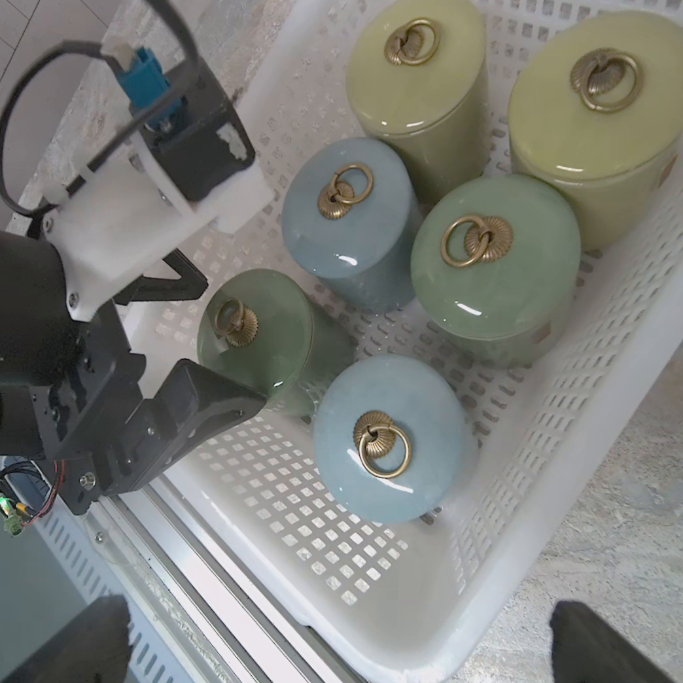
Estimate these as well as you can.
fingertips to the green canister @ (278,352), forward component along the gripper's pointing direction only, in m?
approximately 0.17 m
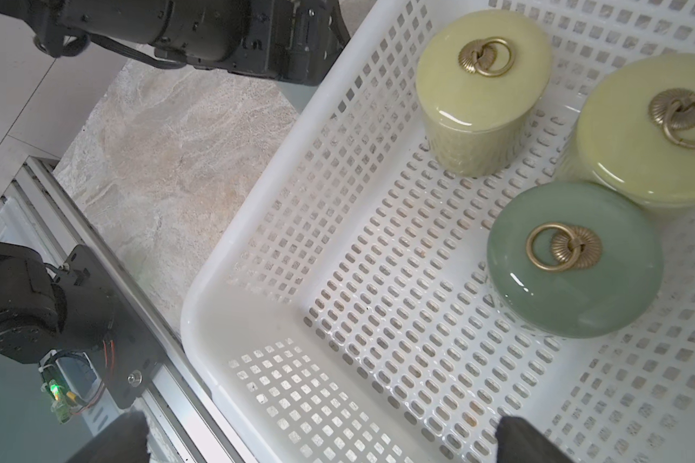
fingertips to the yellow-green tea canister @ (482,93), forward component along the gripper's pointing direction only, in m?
approximately 0.18 m
